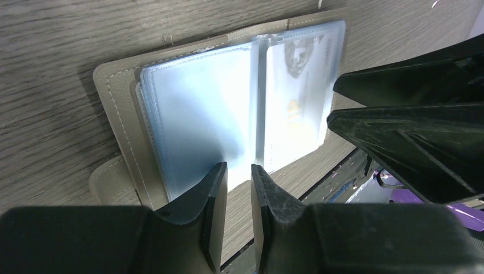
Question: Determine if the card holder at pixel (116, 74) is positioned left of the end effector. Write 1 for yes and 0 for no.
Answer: 1

